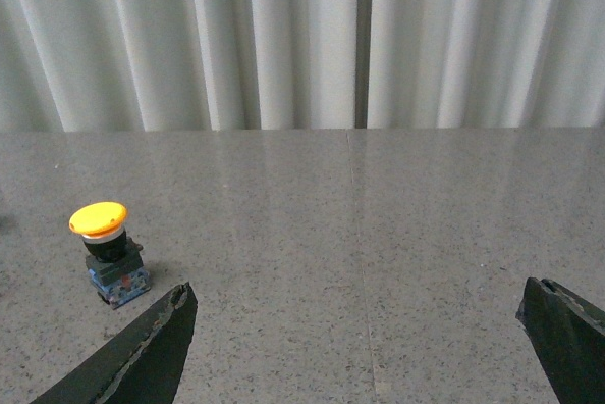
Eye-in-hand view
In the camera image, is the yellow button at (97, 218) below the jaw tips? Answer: no
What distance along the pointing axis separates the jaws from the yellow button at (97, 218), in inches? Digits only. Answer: 6.6
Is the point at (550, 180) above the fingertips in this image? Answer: yes
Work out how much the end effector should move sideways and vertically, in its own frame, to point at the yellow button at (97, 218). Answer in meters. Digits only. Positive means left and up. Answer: 0.163, -0.084
